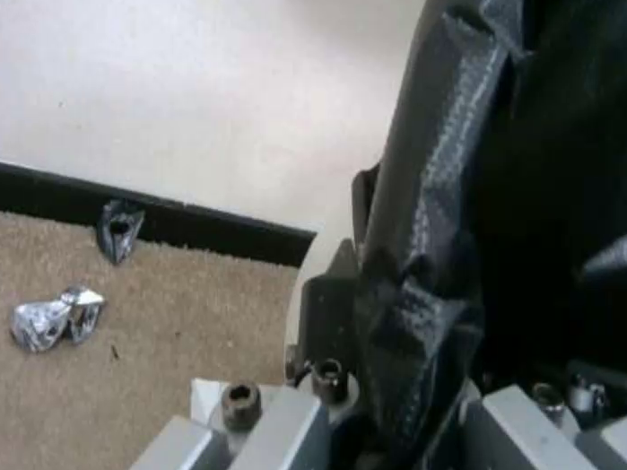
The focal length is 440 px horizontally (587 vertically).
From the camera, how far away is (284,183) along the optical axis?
1.912 feet

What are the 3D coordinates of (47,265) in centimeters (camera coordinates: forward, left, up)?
(53.5, 32.3, -2.9)

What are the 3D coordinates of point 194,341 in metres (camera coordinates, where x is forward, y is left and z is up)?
(0.543, 0.148, -0.100)

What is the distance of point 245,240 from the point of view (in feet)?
2.060

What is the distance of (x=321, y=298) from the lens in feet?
0.409

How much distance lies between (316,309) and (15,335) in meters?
0.482

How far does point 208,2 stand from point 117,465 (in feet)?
1.186

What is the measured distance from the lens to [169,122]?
0.520m

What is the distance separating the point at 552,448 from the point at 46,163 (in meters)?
0.592

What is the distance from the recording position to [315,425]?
3.43 inches

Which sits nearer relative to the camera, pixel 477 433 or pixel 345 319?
pixel 477 433

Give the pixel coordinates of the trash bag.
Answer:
(424, 289)

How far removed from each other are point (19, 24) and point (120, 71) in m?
0.093

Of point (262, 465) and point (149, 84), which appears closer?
point (262, 465)

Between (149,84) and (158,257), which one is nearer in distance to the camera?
(149,84)

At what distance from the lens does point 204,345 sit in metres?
0.545

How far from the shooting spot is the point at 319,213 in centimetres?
62.0

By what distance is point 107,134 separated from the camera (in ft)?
1.705
